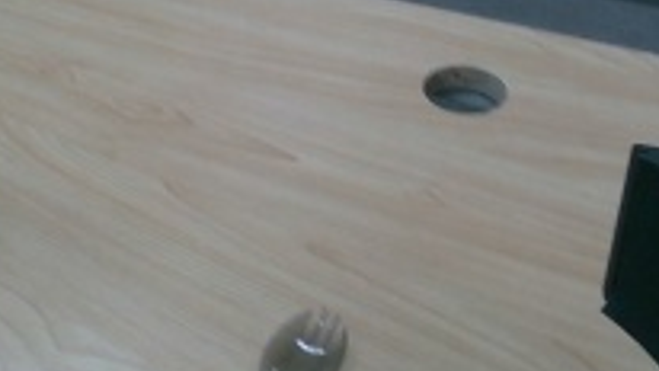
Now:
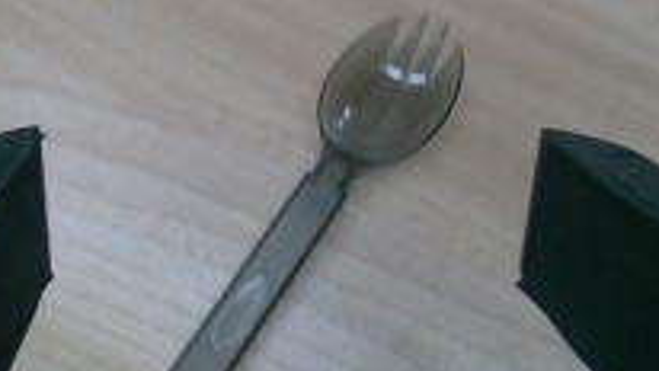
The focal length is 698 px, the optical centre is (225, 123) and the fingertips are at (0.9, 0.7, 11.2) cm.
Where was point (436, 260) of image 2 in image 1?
out of view
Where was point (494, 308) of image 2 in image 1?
out of view
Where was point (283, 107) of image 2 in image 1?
[241, 366]
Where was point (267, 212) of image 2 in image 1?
out of view
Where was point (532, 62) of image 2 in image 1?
[393, 337]
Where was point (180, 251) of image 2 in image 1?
out of view
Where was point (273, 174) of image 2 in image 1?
out of view
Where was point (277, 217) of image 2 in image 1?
out of view
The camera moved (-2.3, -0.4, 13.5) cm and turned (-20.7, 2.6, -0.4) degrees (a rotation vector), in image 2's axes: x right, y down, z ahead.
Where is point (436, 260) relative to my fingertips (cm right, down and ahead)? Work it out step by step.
Same point in image 1: out of view, so can't triangulate
Depth ≈ 16.0 cm
Right of the camera = (x - centre x) · depth / focal length = (436 - 225) · 16.0 / 698 = 4.8 cm
Down from the camera = (y - centre y) · depth / focal length = (260 - 123) · 16.0 / 698 = 3.1 cm
Offset = (right, down, depth) - fingertips = (4.8, 3.1, 16.0) - (0.9, 0.7, 11.2) = (3.9, 2.4, 4.8) cm
Between the fingers? no
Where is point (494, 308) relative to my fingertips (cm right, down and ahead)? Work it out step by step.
Same point in image 1: out of view, so can't triangulate
Depth ≈ 15.4 cm
Right of the camera = (x - centre x) · depth / focal length = (494 - 225) · 15.4 / 698 = 5.9 cm
Down from the camera = (y - centre y) · depth / focal length = (308 - 123) · 15.4 / 698 = 4.1 cm
Offset = (right, down, depth) - fingertips = (5.9, 4.1, 15.4) - (0.9, 0.7, 11.2) = (5.0, 3.4, 4.2) cm
Between the fingers? no
